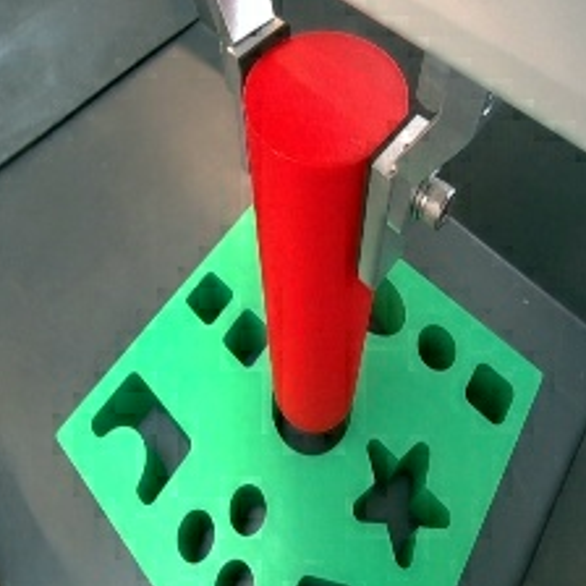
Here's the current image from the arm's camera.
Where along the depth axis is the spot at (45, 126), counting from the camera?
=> Around 44.8 cm.
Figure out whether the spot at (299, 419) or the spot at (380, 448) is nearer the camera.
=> The spot at (299, 419).
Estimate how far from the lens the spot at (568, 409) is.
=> Around 31.1 cm.
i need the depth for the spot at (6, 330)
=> Around 35.3 cm.
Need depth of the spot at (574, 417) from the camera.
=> Around 30.9 cm.
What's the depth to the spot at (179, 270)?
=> Around 37.3 cm.
